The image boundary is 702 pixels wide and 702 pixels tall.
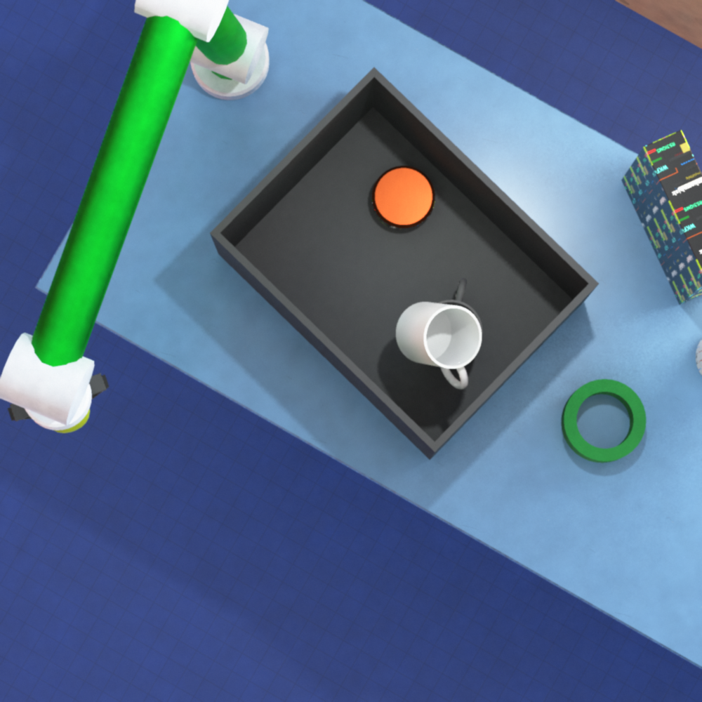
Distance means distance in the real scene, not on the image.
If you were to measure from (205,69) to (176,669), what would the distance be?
1086 millimetres

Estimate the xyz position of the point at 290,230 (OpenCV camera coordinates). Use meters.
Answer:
(-0.081, -0.163, 3.613)

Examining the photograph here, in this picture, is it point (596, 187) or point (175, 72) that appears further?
point (596, 187)

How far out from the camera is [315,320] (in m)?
3.603

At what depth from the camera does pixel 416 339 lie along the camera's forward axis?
340.2 centimetres

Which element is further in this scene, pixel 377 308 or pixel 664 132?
pixel 664 132

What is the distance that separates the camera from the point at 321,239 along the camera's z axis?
361.2 centimetres

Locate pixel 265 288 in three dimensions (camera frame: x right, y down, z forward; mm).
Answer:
(-109, -80, 3400)

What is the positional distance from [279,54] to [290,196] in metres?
0.197

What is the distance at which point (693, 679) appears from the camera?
422.1cm

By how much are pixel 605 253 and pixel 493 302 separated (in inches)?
6.56

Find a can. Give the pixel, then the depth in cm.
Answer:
[403,198], 358.2 cm

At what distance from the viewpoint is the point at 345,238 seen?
361.2 centimetres

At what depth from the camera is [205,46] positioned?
3258 millimetres

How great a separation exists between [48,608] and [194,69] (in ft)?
3.434

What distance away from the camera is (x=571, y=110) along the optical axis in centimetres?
430.0

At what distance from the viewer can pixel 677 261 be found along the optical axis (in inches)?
136.55

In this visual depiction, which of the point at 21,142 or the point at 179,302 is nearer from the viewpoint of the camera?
the point at 179,302
